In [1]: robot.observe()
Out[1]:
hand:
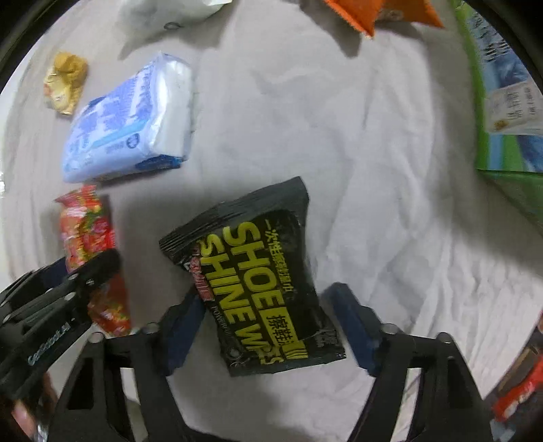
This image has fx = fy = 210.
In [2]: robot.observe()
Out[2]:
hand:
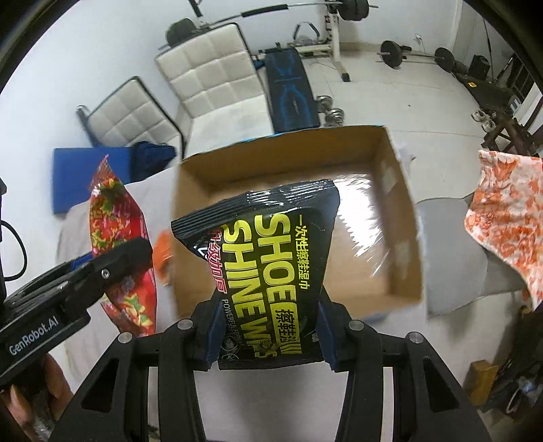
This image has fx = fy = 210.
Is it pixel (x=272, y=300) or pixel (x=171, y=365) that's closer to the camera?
pixel (x=171, y=365)
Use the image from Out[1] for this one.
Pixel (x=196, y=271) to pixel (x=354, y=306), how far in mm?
71 millimetres
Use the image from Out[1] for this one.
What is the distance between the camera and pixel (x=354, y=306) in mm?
81 millimetres
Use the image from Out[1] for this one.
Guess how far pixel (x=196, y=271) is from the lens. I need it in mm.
86 millimetres
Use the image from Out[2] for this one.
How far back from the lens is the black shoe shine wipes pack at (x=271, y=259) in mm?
79 millimetres
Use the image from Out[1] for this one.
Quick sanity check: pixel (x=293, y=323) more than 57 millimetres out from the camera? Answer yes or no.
yes
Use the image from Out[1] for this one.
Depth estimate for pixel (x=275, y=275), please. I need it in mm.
83 millimetres
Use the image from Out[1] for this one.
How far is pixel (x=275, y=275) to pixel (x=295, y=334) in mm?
34 millimetres
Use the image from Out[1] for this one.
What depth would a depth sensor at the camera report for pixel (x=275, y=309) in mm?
87 millimetres
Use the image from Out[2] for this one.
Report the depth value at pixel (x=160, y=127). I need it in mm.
884 millimetres
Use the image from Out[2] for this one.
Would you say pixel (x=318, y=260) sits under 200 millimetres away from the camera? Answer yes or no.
yes
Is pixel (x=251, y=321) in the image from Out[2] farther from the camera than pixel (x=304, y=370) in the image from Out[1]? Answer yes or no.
no
